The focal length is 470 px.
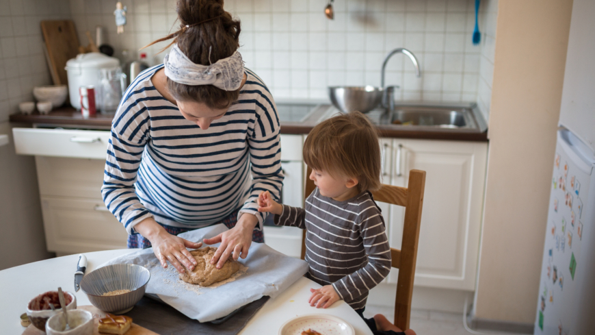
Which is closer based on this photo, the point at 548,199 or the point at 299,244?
the point at 548,199

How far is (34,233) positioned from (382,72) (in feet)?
6.69

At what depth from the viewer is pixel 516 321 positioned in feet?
6.60

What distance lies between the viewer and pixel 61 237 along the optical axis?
2504 mm

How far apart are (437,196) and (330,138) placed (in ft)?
3.63

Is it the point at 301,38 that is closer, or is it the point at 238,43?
the point at 238,43

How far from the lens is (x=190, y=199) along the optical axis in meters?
1.30

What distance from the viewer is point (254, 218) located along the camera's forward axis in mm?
1183

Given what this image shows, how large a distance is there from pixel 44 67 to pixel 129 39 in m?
0.48

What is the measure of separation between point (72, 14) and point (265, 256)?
233 centimetres

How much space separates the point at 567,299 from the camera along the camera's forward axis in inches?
53.3

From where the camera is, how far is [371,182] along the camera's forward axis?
1.09 meters

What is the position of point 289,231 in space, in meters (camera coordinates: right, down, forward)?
(-0.04, 0.31, 2.23)

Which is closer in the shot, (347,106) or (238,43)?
(238,43)

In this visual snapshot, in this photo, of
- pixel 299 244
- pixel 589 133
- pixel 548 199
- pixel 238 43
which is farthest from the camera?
pixel 299 244

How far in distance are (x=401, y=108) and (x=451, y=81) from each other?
304 millimetres

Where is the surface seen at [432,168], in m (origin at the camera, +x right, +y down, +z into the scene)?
(0.58, 0.00, 1.99)

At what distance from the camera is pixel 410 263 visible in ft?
3.74

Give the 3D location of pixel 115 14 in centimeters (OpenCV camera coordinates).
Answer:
(-93, -78, 240)

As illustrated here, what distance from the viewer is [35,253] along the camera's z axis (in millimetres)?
2518

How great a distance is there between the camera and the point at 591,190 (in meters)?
1.19

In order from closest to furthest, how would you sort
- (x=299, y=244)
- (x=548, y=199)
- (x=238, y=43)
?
(x=238, y=43)
(x=548, y=199)
(x=299, y=244)

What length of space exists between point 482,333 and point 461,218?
51 cm
